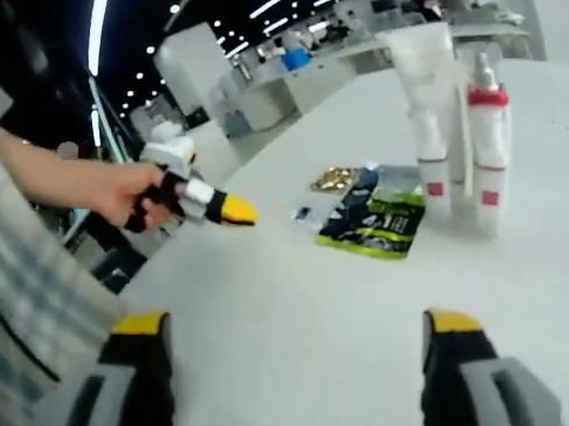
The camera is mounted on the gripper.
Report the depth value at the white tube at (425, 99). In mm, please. About 160 millimeters
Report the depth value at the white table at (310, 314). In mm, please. About 213 millimeters
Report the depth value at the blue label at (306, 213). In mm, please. About 336 millimeters
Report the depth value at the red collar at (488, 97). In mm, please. About 116 millimeters
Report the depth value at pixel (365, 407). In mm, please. About 125 millimeters
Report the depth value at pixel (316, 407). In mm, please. About 141 millimeters
